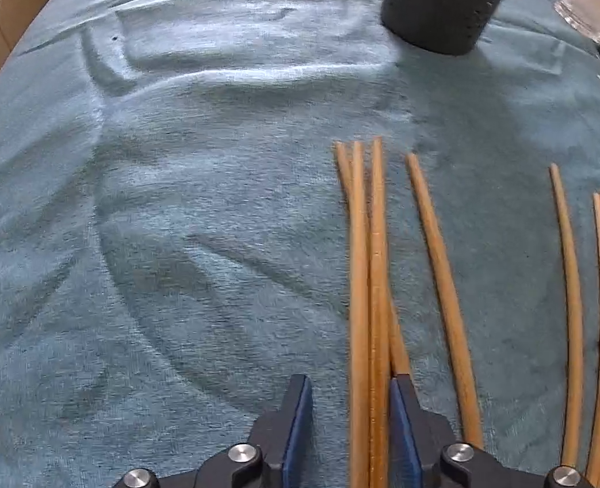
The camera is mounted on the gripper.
farther from lens, the point at (141, 213) or the point at (459, 22):
point at (459, 22)
camera depth of the point at (275, 48) (millimeters):
192
measured depth of the point at (268, 46) (millimeters):
192
the point at (275, 48) to the point at (459, 22) dist (millimeters):
118
the point at (286, 460) vs the point at (585, 445) nearer:
point at (286, 460)
depth at the point at (554, 461) (millimeters):
111
